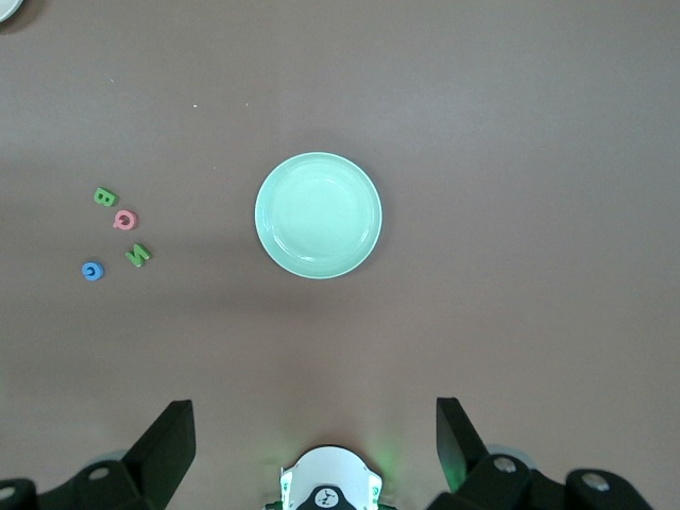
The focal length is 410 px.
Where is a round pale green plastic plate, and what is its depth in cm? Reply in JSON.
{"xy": [317, 206], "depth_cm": 66.0}
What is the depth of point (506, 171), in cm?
64.1
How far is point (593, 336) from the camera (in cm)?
69.2
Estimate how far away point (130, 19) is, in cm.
61.5
